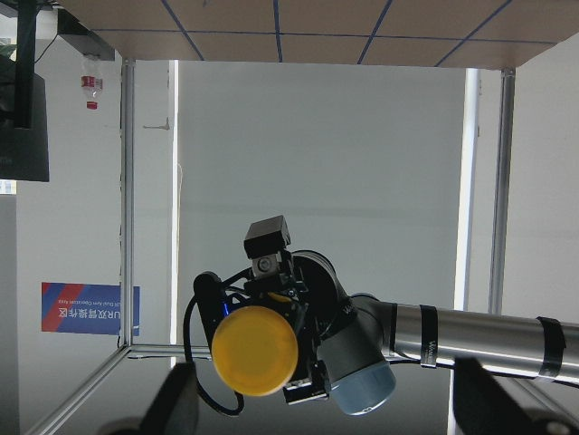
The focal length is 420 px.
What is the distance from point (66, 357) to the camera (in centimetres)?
250.5

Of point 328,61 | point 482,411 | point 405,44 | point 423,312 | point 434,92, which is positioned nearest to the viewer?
point 482,411

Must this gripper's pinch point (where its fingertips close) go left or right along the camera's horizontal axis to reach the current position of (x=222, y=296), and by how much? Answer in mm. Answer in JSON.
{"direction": "left", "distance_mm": 79}

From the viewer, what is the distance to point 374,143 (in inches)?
95.99

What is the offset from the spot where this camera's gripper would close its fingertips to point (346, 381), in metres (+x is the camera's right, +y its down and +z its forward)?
(0.048, 0.118, 0.292)

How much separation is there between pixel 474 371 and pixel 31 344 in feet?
9.705

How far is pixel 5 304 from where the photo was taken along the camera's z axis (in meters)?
2.496

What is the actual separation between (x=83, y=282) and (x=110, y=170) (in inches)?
26.60

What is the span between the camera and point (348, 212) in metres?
2.471

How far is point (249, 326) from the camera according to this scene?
255 millimetres

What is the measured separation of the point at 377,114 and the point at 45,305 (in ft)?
7.379

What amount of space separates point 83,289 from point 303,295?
8.066 ft

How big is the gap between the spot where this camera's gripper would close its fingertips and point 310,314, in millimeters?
202

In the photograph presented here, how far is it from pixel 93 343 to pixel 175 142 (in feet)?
4.207

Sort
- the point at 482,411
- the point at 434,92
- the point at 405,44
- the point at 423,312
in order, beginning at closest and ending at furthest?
the point at 482,411 → the point at 423,312 → the point at 405,44 → the point at 434,92

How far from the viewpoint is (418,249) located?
97.87 inches

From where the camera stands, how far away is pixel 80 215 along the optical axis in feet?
8.034

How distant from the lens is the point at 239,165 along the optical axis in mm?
2449

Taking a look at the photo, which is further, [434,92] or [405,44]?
[434,92]

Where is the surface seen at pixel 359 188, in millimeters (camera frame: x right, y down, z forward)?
(399, -172, 2459)

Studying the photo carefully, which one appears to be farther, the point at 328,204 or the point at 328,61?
the point at 328,204

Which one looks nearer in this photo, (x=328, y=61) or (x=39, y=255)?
(x=328, y=61)

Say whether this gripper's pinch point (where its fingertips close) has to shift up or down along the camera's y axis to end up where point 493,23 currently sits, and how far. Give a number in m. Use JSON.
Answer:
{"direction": "up", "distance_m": 0.507}

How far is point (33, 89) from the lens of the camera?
1072 millimetres

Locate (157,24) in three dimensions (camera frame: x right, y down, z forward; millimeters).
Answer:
(-327, -471, 1029)

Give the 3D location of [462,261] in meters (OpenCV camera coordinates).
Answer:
(1.005, 0.257, 2.469)

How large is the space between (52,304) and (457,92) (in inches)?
105.12
